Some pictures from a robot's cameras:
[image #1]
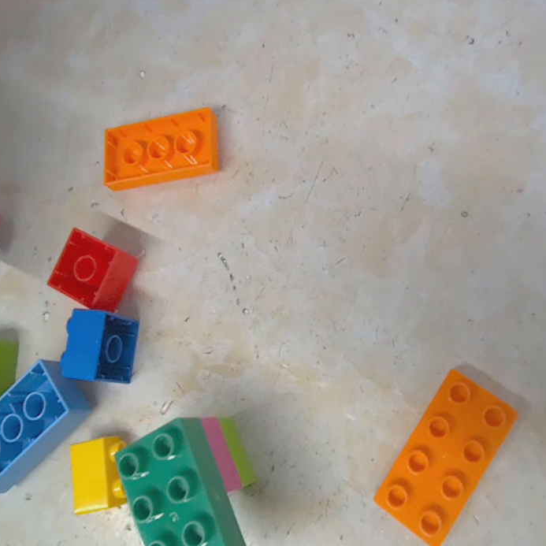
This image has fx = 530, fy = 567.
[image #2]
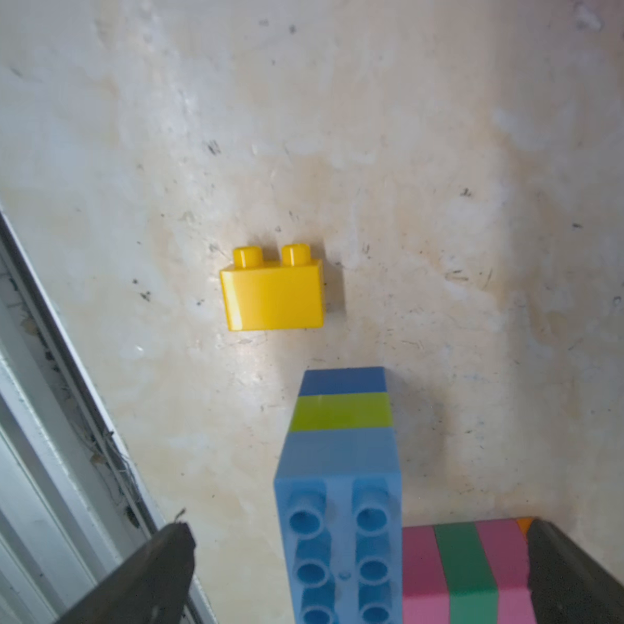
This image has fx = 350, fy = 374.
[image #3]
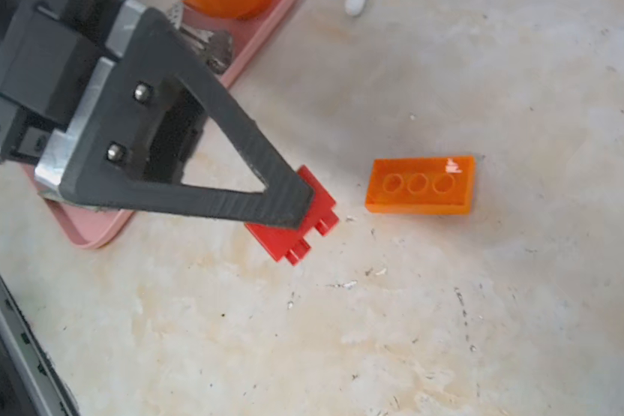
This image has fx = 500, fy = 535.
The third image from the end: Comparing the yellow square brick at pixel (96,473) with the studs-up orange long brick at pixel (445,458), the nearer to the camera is the studs-up orange long brick.
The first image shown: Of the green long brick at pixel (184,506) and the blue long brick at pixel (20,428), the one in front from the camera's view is the green long brick.
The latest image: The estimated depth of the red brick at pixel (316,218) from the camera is 18.8 centimeters.
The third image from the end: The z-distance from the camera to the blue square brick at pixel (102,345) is 25.8 centimeters.
